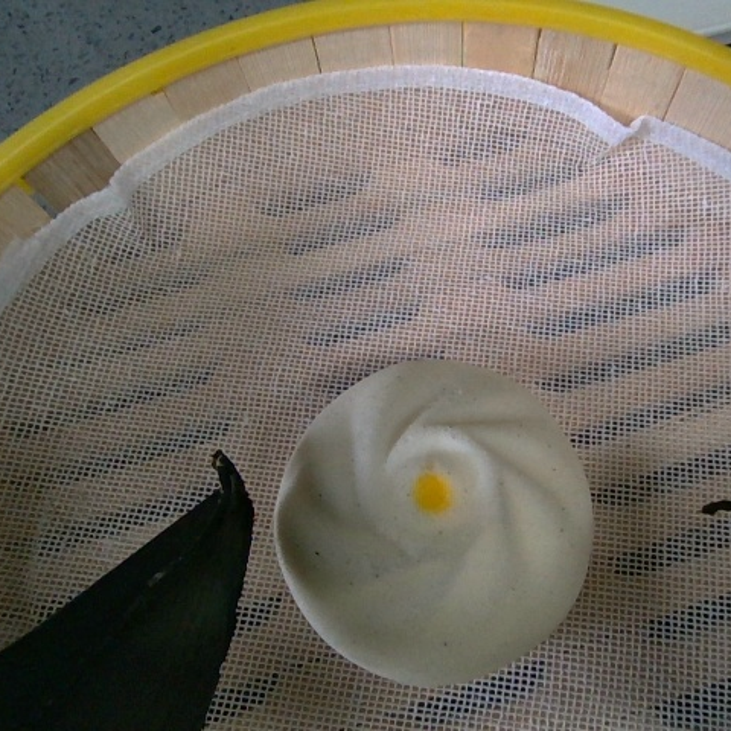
What lateral offset separates the small cream-white bun from the gripper's fingertips? No need to be exact. Answer: Left by 0.01 meters.
Looking at this frame, how far are the fingertips from the steamer basket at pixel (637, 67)? No need to be exact. Answer: 0.10 meters.
